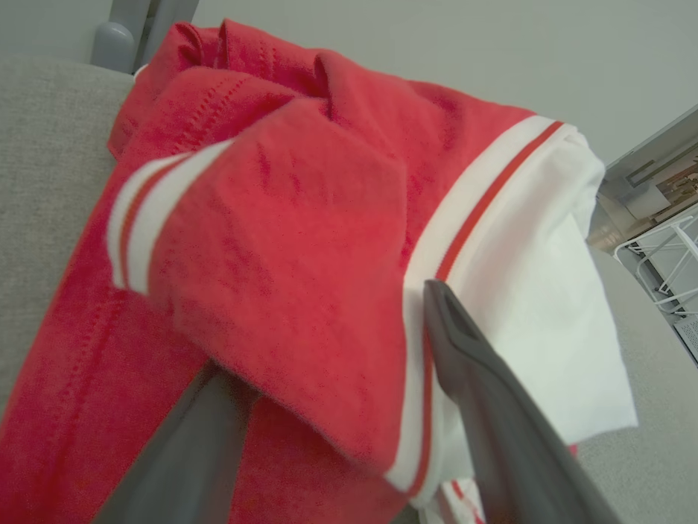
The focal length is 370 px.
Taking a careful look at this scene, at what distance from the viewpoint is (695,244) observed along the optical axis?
239.4 cm

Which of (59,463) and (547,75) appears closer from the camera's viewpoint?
(59,463)

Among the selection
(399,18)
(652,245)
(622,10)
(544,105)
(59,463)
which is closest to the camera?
(59,463)

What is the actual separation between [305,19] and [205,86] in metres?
0.410

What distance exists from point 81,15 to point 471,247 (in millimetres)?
490

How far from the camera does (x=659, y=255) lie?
8.555 feet

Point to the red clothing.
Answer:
(282, 238)

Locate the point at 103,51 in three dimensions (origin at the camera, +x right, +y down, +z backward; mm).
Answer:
(-283, -242, -403)

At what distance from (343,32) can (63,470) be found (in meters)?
0.523

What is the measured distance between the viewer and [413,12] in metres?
0.471

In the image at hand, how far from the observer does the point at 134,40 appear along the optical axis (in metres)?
0.407

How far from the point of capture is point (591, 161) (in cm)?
13.6

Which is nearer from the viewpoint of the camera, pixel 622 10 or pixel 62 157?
pixel 62 157

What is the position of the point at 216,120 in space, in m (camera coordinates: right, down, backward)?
(-0.040, -0.042, -0.107)

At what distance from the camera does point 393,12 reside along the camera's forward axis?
46.4cm

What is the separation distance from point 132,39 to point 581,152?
0.480 metres

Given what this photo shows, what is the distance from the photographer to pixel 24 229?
12.9cm

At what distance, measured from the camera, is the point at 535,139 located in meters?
0.139
